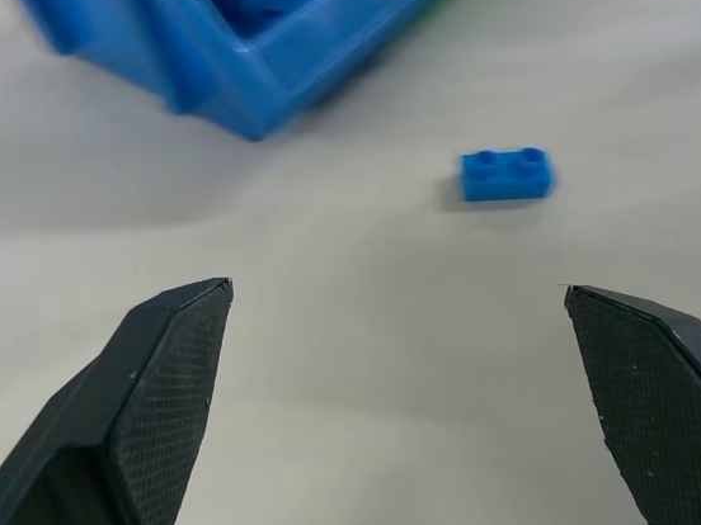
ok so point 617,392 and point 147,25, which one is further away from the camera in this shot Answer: point 147,25
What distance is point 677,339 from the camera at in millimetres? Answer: 69
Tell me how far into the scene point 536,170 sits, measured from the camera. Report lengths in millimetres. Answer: 173
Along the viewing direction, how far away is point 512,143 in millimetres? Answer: 200
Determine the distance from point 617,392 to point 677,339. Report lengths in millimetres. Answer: 16
